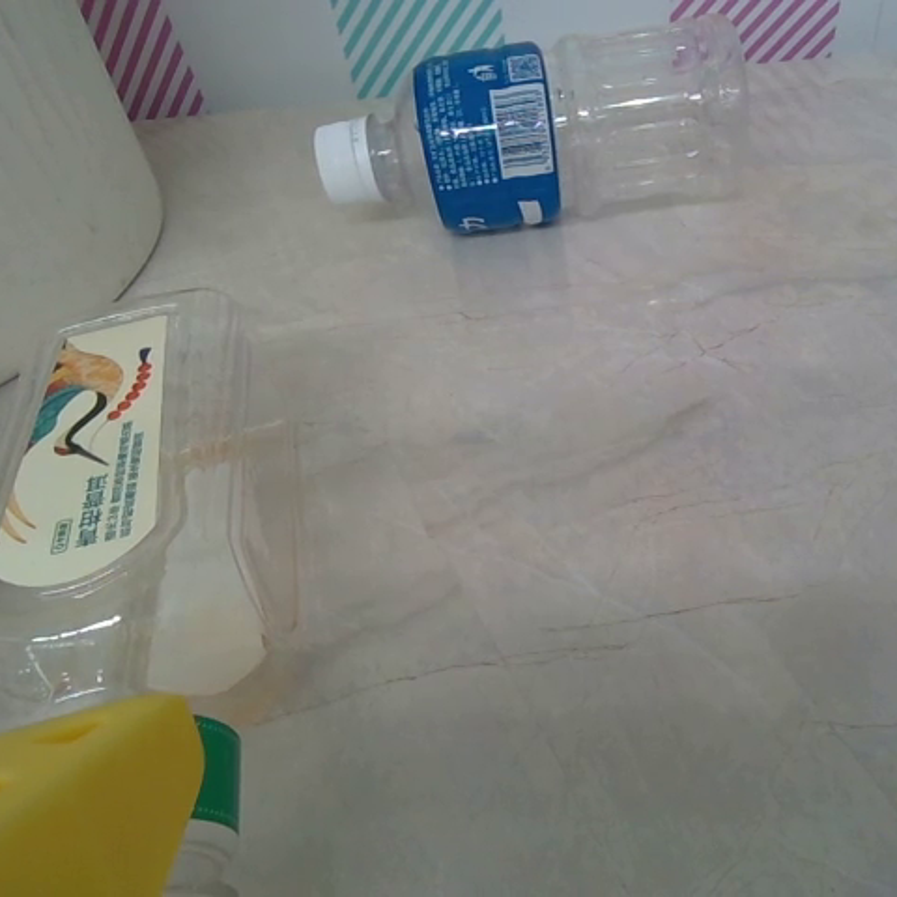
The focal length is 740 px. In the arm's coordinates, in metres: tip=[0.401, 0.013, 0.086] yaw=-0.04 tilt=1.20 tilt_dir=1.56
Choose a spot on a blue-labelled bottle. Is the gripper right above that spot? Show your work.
Blue-labelled bottle: at (522, 129)
Going straight down, the gripper lands at: (588, 873)
Gap right in the picture ~ -0.013 m
Gap up in the picture ~ 0.219 m
Picture right, in the arm's axes = (cos(yaw), sin(yaw)) = (cos(-0.04), sin(-0.04)) = (0.999, -0.040)
Picture up, in the arm's axes = (-sin(yaw), cos(yaw)) = (0.040, 0.999)
Move = gap right * picture right + gap up * picture up = -0.013 * (0.999, -0.040) + 0.219 * (0.040, 0.999) = (-0.004, 0.219) m
New position = tip + move = (0.401, 0.013) + (-0.004, 0.219) = (0.397, 0.232) m
Distance to move = sqrt((-0.004)**2 + 0.219**2) = 0.219 m
Lined up (within 0.02 m)? 0.219 >= 0.02, so no
